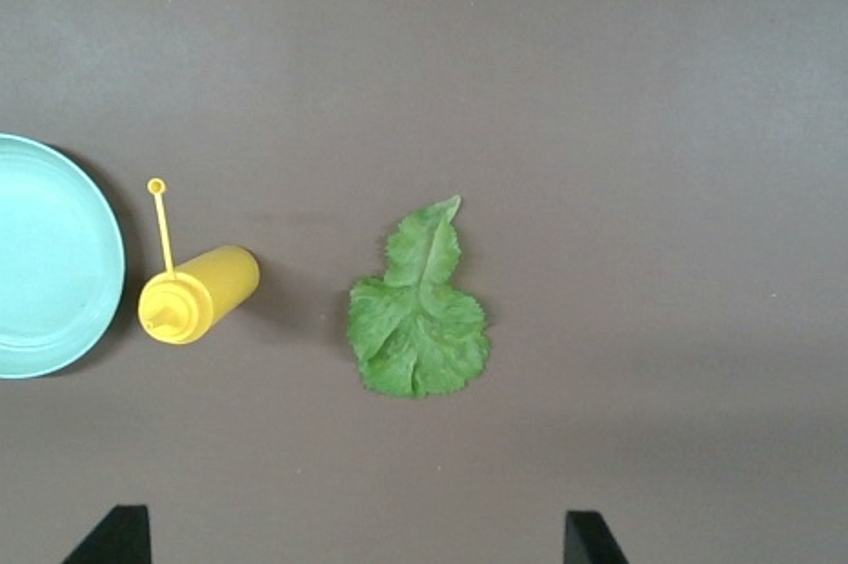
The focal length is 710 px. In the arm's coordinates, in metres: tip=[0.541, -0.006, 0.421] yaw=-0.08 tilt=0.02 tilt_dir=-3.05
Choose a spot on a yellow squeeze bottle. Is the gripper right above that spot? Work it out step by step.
Yellow squeeze bottle: pixel (197, 293)
Where the gripper would land: (403, 283)
Gap right in the image ≈ -0.126 m
Gap up in the image ≈ 0.013 m
Image right, in the arm's axes = (cos(yaw), sin(yaw)) = (cos(-0.08), sin(-0.08)) = (0.997, -0.080)
Image up, in the arm's axes = (-sin(yaw), cos(yaw)) = (0.080, 0.997)
Move = gap right · image right + gap up · image up = -0.126 · (0.997, -0.080) + 0.013 · (0.080, 0.997) = (-0.125, 0.023) m
Goal = tip + move = (0.541, -0.006) + (-0.125, 0.023) = (0.416, 0.017) m
Distance to move = √((-0.125)² + 0.023²) = 0.127 m
Lined up (within 0.02 m)? 0.127 ≥ 0.02, so no
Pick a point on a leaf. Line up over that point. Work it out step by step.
Leaf: pixel (419, 341)
Where the gripper would land: (403, 283)
Gap right in the image ≈ 0.012 m
Gap up in the image ≈ -0.048 m
Image right, in the arm's axes = (cos(yaw), sin(yaw)) = (cos(-0.08), sin(-0.08)) = (0.997, -0.080)
Image up, in the arm's axes = (-sin(yaw), cos(yaw)) = (0.080, 0.997)
Move = gap right · image right + gap up · image up = 0.012 · (0.997, -0.080) + (-0.048) · (0.080, 0.997) = (0.008, -0.049) m
Goal = tip + move = (0.541, -0.006) + (0.008, -0.049) = (0.549, -0.055) m
Distance to move = √(0.008² + (-0.049)²) = 0.050 m
Lined up to begin with (within 0.02 m)? 0.050 ≥ 0.02, so no
